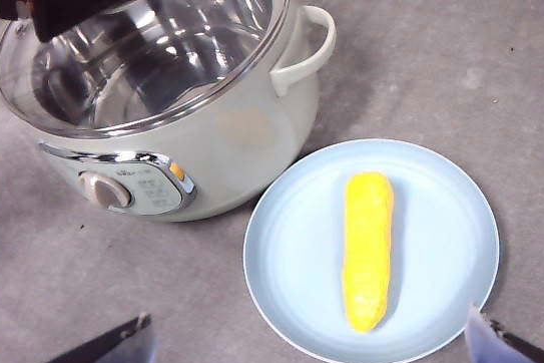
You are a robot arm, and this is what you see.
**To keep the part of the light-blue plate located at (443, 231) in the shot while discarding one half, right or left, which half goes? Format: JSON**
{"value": "left"}

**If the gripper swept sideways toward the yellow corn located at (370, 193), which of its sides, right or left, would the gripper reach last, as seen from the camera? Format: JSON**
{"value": "right"}

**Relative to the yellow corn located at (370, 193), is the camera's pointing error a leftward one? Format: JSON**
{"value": "yes"}

